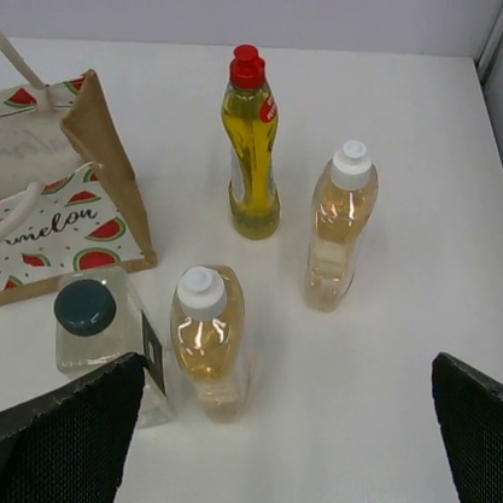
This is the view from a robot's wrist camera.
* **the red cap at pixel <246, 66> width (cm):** 2.8
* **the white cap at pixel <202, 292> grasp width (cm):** 2.9
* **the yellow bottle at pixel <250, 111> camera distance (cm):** 40.6
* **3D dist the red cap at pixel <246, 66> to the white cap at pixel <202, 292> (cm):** 20.4
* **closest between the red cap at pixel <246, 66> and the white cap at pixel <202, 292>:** white cap
